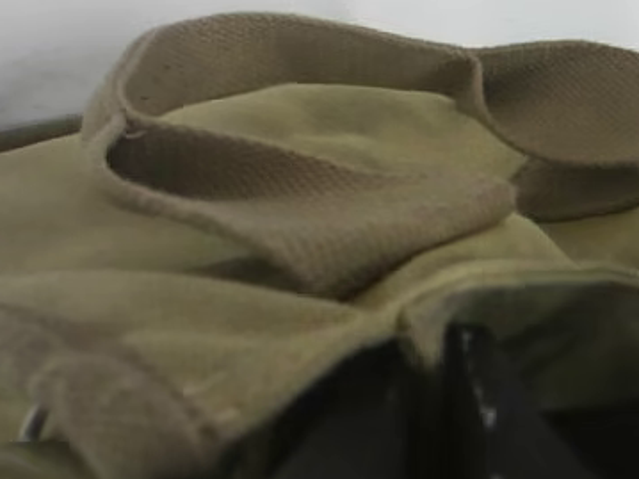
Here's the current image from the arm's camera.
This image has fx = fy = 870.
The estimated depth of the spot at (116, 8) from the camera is 276 mm.
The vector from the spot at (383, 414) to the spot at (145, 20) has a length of 216 mm.
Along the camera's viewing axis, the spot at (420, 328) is 106 mm out.
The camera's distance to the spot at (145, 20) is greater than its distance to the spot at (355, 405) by 185 mm.
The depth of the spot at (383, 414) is 93 mm.
